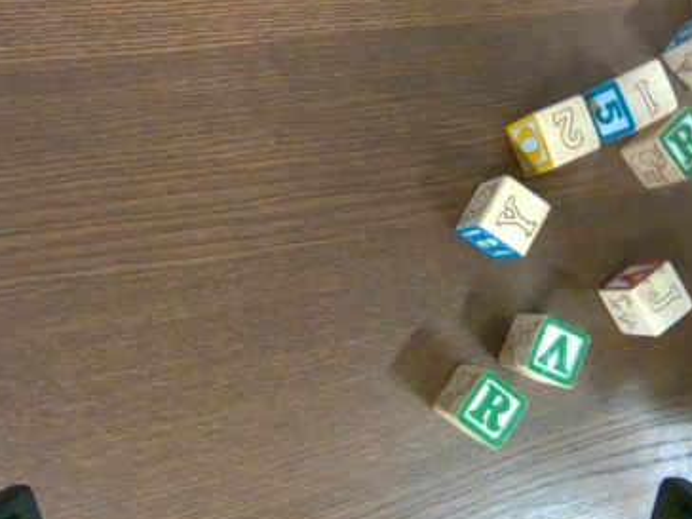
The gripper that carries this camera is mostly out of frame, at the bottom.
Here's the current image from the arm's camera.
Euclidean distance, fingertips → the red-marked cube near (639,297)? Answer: 28.0 cm
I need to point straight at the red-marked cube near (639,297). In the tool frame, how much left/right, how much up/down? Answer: 15.3 cm to the right, 7.1 cm down
